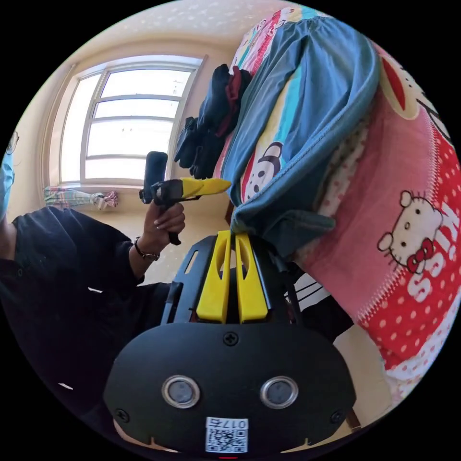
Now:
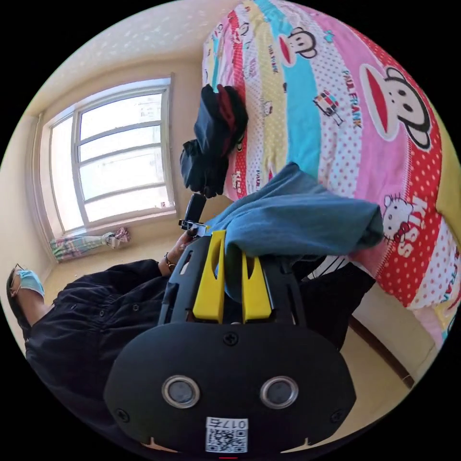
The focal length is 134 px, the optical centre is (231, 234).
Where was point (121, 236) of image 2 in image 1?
[109, 199]
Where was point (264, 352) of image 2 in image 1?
on the gripper
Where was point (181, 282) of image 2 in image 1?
on the gripper
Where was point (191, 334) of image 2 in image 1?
on the gripper
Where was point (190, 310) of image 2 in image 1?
on the gripper
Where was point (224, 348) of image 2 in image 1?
on the gripper
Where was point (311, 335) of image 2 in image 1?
on the gripper
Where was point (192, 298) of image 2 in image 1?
on the gripper
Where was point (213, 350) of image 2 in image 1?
on the gripper
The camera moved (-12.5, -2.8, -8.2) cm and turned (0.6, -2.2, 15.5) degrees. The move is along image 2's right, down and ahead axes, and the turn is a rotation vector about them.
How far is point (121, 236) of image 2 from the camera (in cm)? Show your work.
In image 1: (109, 199)
Lens distortion: too large to triangulate
Estimated depth ≈ 137.9 cm
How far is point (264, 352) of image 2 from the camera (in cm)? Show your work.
In image 1: it moves with the camera, so can't triangulate
Estimated depth ≈ 3.9 cm
